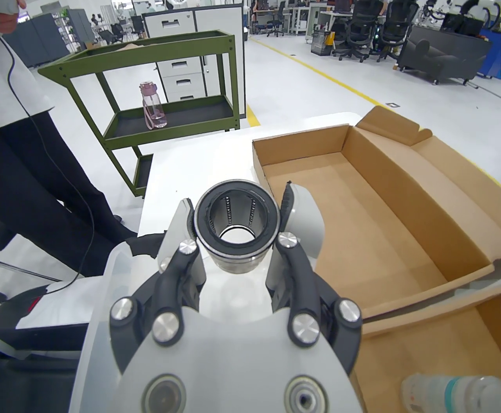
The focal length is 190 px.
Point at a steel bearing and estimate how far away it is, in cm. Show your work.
Pixel: (236, 256)
Edges: (204, 246), (273, 200)
Apparent span = √((273 − 204)² + (246 − 200)²) = 83 px
Real span ≈ 4.6 cm
Depth = focal length × real span / apparent span = 190 × 4.6 / 83 = 10.5 cm
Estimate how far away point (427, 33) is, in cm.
171.6
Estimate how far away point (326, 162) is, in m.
0.395
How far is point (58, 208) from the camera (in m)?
0.559
